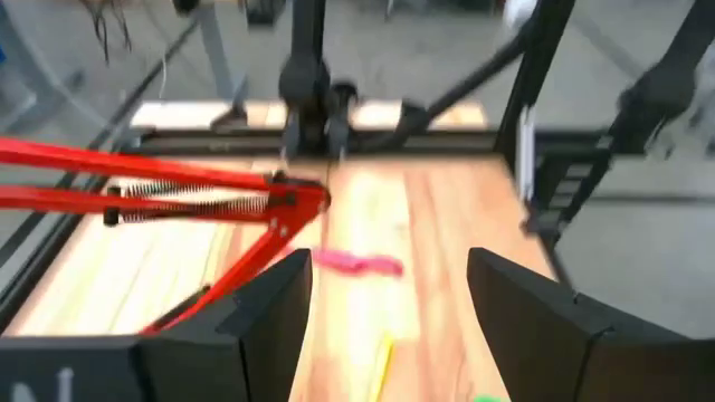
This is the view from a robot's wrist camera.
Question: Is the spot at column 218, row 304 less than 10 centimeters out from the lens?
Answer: Yes.

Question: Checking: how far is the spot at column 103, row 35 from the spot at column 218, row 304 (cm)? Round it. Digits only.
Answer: 217

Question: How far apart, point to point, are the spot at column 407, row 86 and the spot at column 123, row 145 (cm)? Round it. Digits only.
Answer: 217

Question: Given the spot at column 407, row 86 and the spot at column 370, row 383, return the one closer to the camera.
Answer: spot at column 370, row 383

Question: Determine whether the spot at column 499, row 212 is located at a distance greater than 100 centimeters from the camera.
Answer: No.

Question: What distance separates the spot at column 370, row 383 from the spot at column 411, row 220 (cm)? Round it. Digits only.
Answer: 26

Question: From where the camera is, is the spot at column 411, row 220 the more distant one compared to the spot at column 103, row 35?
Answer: No.

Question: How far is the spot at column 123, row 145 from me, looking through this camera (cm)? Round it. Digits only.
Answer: 68

